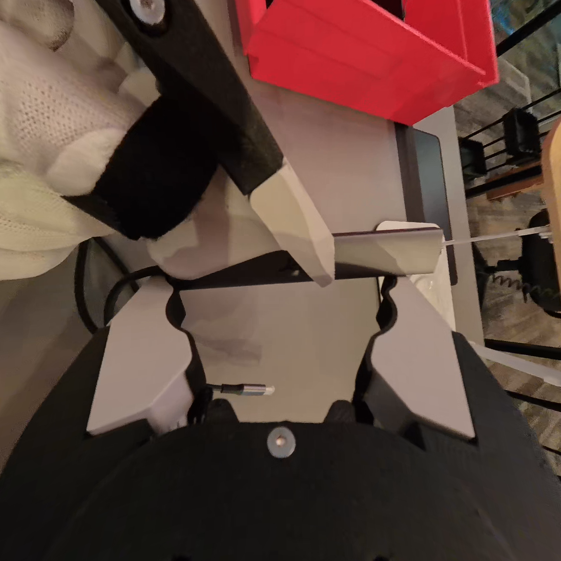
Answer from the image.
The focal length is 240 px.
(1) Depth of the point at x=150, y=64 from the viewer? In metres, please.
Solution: 0.049 m, roughly.
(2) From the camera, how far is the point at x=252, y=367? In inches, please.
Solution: Roughly 8.7 in from the viewpoint.
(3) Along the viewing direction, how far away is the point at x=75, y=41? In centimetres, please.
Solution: The depth is 6.1 cm.
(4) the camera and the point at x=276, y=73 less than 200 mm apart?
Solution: No
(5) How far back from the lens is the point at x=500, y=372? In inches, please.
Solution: About 79.9 in from the camera.
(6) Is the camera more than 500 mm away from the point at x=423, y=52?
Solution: No
